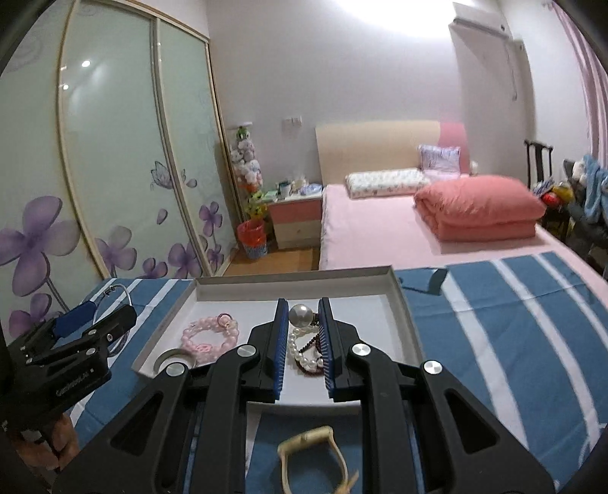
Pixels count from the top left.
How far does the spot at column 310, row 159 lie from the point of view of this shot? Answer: 2.05 meters
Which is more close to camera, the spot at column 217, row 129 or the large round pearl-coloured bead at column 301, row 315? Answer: the large round pearl-coloured bead at column 301, row 315
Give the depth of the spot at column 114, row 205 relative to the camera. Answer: 0.88 meters
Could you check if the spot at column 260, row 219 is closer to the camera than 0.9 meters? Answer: no
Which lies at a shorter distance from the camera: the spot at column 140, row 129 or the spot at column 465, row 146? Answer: the spot at column 140, row 129
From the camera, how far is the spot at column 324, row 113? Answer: 1.85 meters
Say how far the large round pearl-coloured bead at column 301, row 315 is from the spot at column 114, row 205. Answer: 1.23 meters
